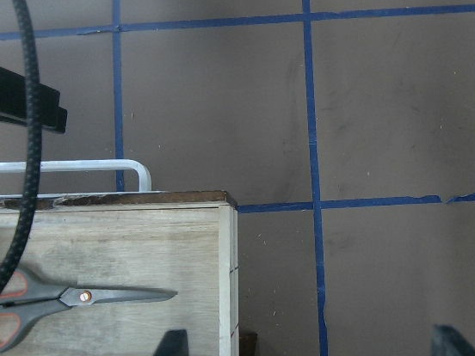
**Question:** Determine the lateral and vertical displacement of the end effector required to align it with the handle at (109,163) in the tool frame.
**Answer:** left by 16.3 centimeters / up by 6.3 centimeters

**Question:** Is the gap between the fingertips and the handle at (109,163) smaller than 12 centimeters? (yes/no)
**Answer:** no

